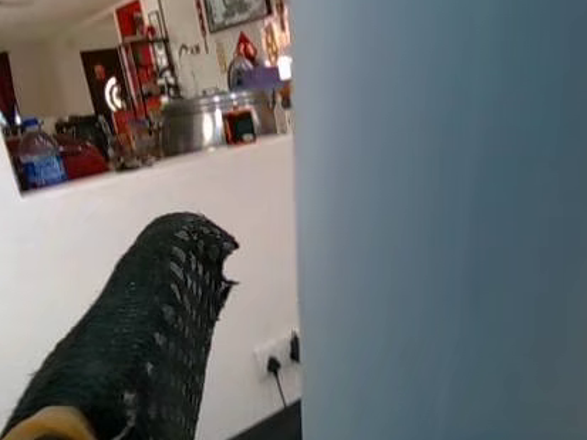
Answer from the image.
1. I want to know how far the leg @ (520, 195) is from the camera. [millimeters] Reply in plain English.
The leg @ (520, 195) lies at roughly 44 millimeters from the camera.
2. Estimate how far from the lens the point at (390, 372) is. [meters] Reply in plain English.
The distance between the lens and the point at (390, 372) is 0.053 meters.
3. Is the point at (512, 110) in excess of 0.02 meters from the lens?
yes
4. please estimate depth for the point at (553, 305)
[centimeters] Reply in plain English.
The camera sees the point at (553, 305) at a depth of 4.7 centimeters.
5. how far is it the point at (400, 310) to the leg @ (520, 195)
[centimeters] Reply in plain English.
The distance of the point at (400, 310) from the leg @ (520, 195) is about 1.4 centimeters.
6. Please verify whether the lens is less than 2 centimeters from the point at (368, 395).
no
